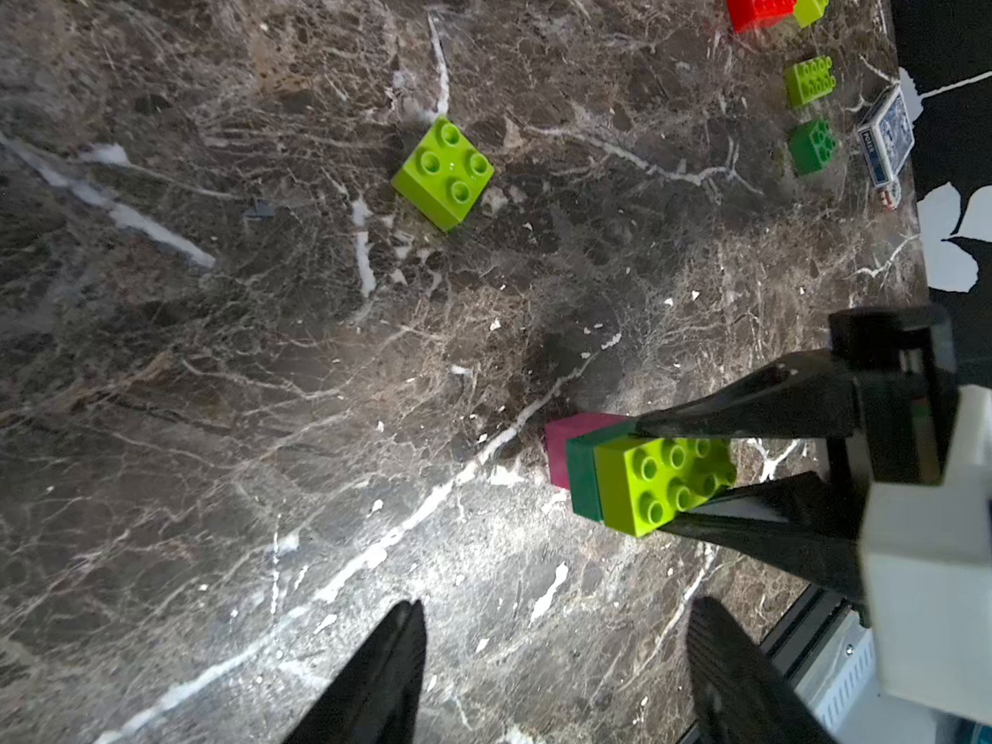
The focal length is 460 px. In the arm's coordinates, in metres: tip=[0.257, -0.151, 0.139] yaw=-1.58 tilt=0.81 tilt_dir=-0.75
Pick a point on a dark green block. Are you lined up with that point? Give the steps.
Dark green block: pixel (581, 466)
Where the gripper would land if lowered straight down: (378, 505)
Gap right in the image ~ 0.068 m
Gap up in the image ~ 0.016 m
Image right, in the arm's axes = (cos(yaw), sin(yaw)) = (cos(-1.58), sin(-1.58)) = (-0.009, -1.000)
Image up, in the arm's axes = (-sin(yaw), cos(yaw)) = (1.000, -0.009)
Move = gap right * image right + gap up * image up = 0.068 * (-0.009, -1.000) + 0.016 * (1.000, -0.009) = (0.015, -0.068) m
Target = tip + move = (0.257, -0.151) + (0.015, -0.068) = (0.272, -0.219) m
Distance to move = sqrt(0.015**2 + (-0.068)**2) = 0.070 m
Lined up (within 0.02 m)? 0.070 >= 0.02, so no
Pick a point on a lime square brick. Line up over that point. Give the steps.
Lime square brick: pixel (443, 176)
Where the gripper would land if lowered straight down: (378, 505)
Gap right in the image ~ 0.016 m
Gap up in the image ~ 0.131 m
Image right, in the arm's axes = (cos(yaw), sin(yaw)) = (cos(-1.58), sin(-1.58)) = (-0.009, -1.000)
Image up, in the arm's axes = (-sin(yaw), cos(yaw)) = (1.000, -0.009)
Move = gap right * image right + gap up * image up = 0.016 * (-0.009, -1.000) + 0.131 * (1.000, -0.009) = (0.131, -0.017) m
Target = tip + move = (0.257, -0.151) + (0.131, -0.017) = (0.388, -0.168) m
Distance to move = sqrt(0.131**2 + (-0.017)**2) = 0.132 m
Lined up to begin with (within 0.02 m)? 0.132 >= 0.02, so no
